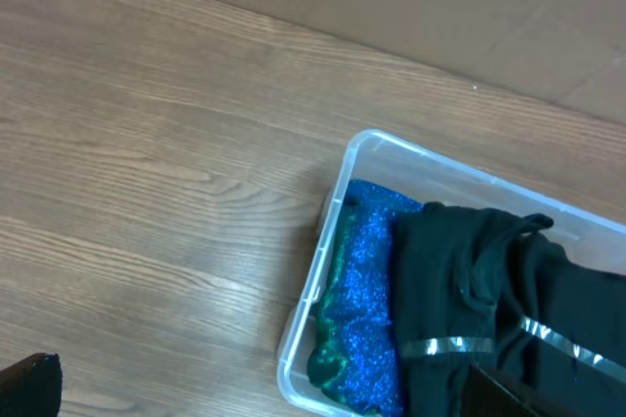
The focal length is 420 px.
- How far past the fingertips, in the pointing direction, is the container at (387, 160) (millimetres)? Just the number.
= 365
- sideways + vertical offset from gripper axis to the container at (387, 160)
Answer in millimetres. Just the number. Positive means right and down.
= [+137, +56]
